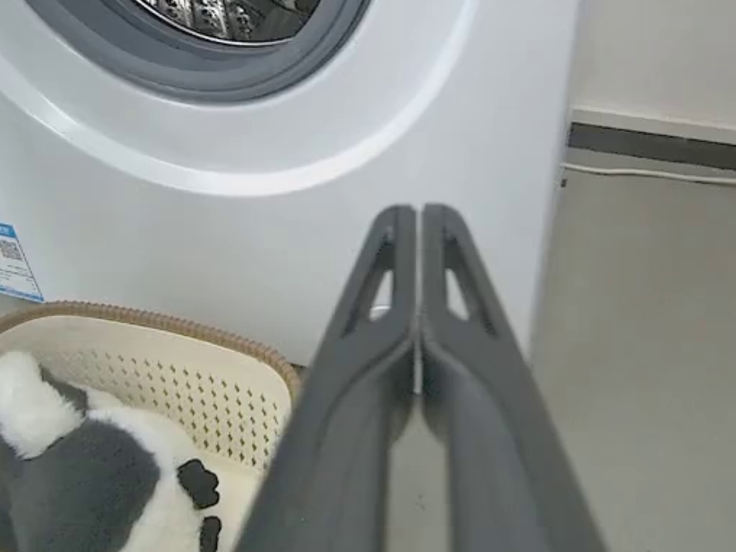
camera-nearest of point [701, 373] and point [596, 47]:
point [701, 373]
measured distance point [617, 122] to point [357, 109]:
63.0 centimetres
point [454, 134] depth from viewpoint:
49.7 centimetres
